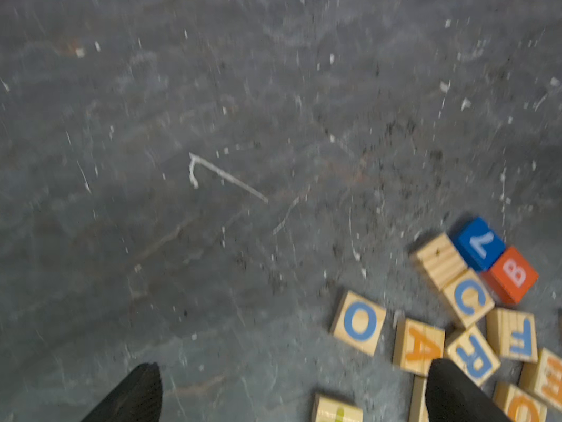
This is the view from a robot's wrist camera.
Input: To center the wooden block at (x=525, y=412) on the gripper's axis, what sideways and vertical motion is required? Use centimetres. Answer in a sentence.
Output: Aligning the claw with the wooden block at (x=525, y=412) in the end effector's frame takes 16 centimeters to the right and 15 centimeters down.
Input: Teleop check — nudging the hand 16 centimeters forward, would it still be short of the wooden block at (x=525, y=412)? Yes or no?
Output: No
